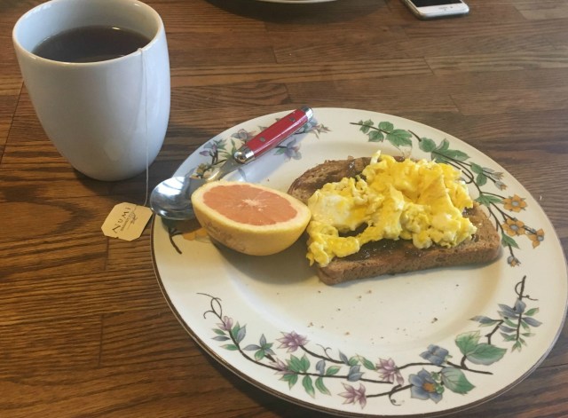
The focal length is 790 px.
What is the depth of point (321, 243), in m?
0.46
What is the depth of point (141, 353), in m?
0.43
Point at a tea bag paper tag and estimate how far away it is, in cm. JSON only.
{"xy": [126, 221], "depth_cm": 49.3}
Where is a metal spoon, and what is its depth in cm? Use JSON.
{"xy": [255, 147], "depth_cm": 52.0}
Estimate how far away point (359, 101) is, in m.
0.61
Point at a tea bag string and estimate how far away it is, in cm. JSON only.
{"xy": [145, 124], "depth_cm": 48.2}
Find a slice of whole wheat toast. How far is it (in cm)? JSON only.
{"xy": [390, 248], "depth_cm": 47.7}
